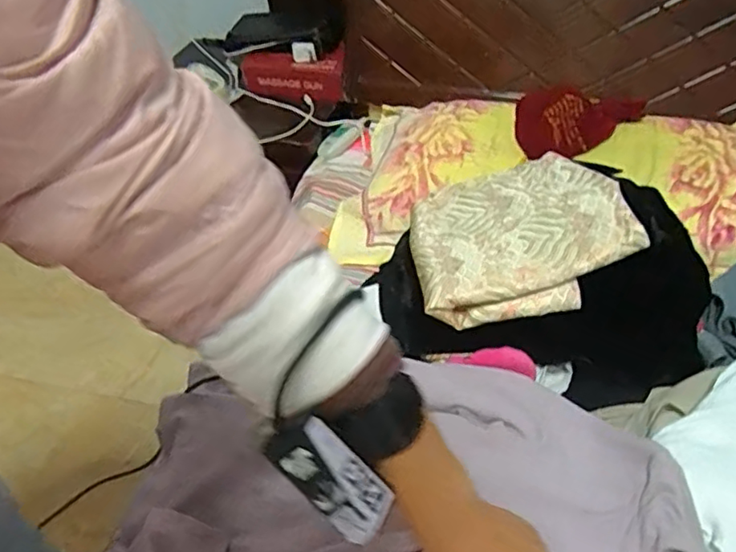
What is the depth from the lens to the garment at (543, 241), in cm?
69.1
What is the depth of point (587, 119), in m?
0.873
